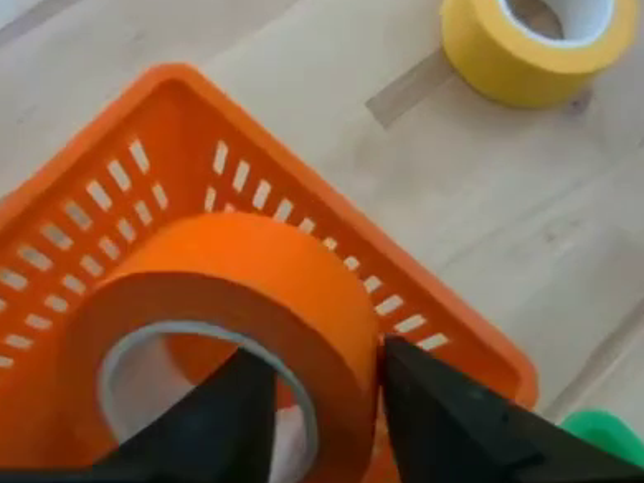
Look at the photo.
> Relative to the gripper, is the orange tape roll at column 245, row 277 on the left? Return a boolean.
true
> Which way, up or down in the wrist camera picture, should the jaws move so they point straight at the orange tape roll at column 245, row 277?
up
